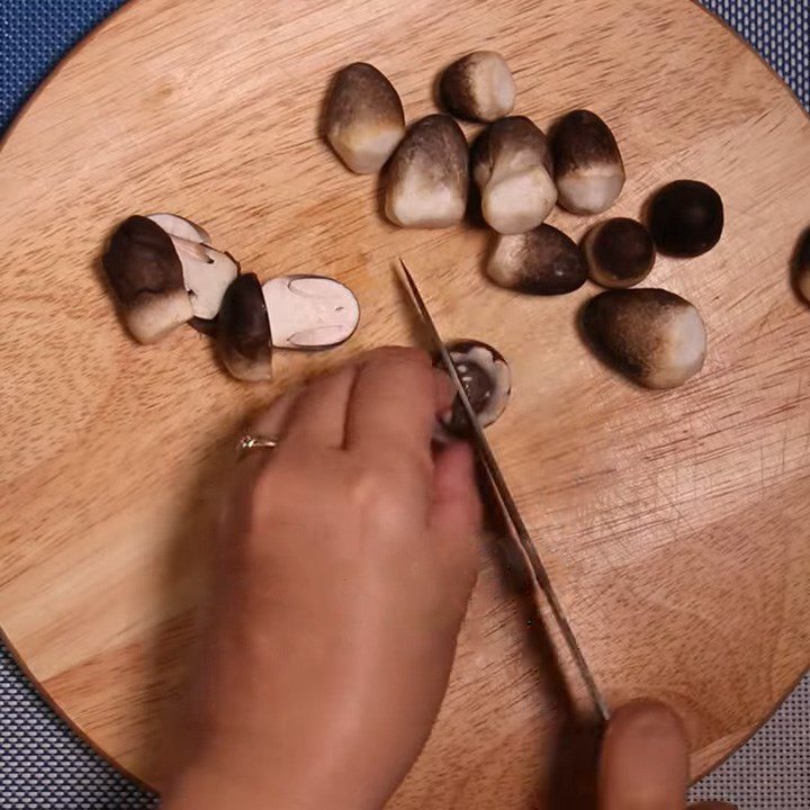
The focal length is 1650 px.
camera range to the knife (mm) = 570
